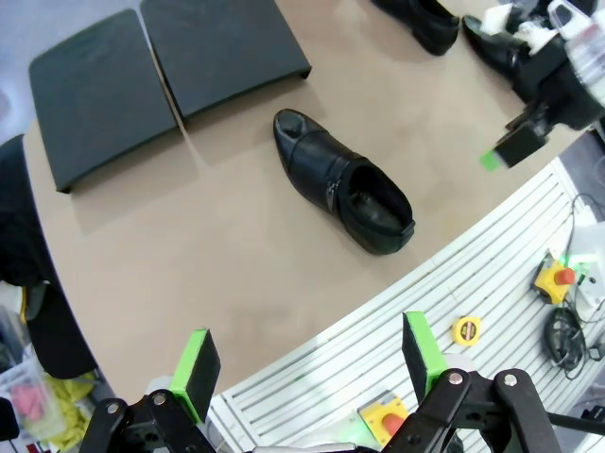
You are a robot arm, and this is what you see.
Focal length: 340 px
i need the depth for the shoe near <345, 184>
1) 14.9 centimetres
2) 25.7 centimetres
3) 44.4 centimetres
3) 44.4 centimetres
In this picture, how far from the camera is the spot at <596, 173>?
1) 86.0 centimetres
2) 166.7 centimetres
2) 166.7 centimetres
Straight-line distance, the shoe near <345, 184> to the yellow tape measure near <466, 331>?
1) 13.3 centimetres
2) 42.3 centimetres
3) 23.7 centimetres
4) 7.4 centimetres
2) 42.3 centimetres
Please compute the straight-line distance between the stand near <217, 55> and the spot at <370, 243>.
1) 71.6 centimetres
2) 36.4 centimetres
2) 36.4 centimetres
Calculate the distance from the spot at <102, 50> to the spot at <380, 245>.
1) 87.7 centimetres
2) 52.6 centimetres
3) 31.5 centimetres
2) 52.6 centimetres
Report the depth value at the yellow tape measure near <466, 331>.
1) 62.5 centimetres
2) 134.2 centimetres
1) 62.5 centimetres
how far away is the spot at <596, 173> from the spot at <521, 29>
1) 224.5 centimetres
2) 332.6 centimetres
1) 224.5 centimetres
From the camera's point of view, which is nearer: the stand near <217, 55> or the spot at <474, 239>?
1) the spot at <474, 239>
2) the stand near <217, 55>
2) the stand near <217, 55>
